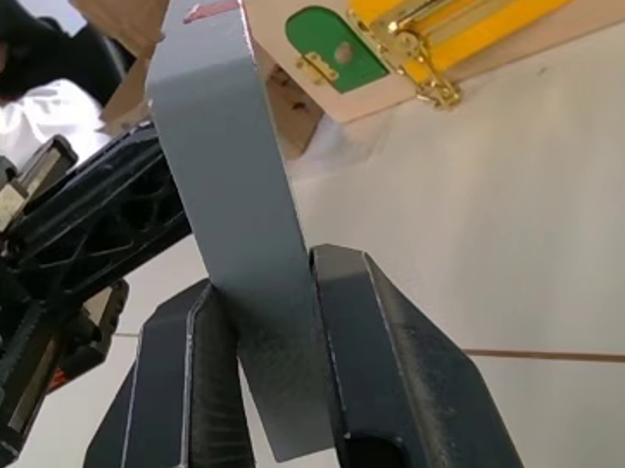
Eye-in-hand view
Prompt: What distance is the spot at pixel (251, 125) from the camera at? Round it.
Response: Approximately 9 centimetres

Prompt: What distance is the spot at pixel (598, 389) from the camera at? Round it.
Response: Approximately 27 centimetres

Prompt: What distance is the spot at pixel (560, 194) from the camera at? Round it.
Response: Approximately 36 centimetres

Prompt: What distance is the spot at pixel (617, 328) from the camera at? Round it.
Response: Approximately 28 centimetres

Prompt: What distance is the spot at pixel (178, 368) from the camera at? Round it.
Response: Approximately 8 centimetres

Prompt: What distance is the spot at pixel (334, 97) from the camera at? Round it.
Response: Approximately 55 centimetres

